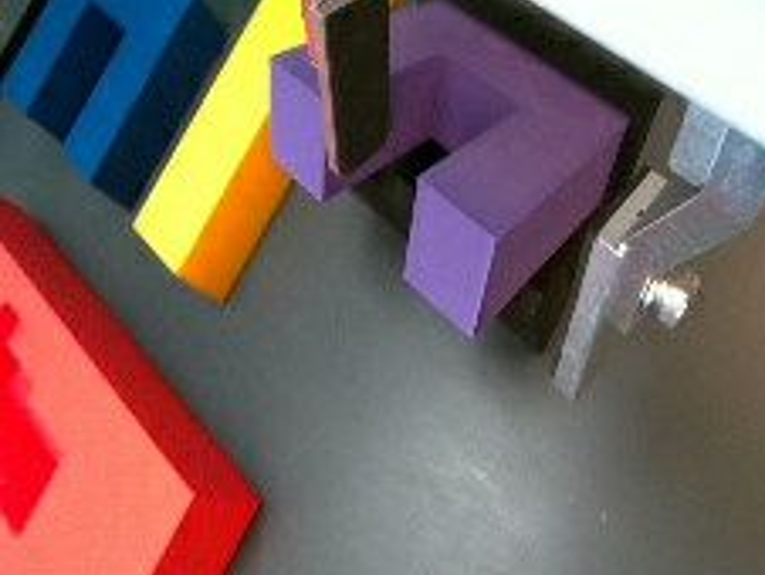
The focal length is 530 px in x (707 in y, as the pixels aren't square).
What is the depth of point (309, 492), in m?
0.255
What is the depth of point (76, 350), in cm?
23.9
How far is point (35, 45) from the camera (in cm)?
32.3
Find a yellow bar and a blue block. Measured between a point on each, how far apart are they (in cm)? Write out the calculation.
Yellow bar: pixel (221, 187), depth ~ 25.5 cm
Blue block: pixel (123, 49), depth ~ 30.0 cm
Gap across the image ~ 10.2 cm
Depth gap = 30.0 - 25.5 = 4.5 cm
Distance = sqrt(gap across the image**2 + depth gap**2) = sqrt(10.2**2 + 4.5**2) = 11.1 cm
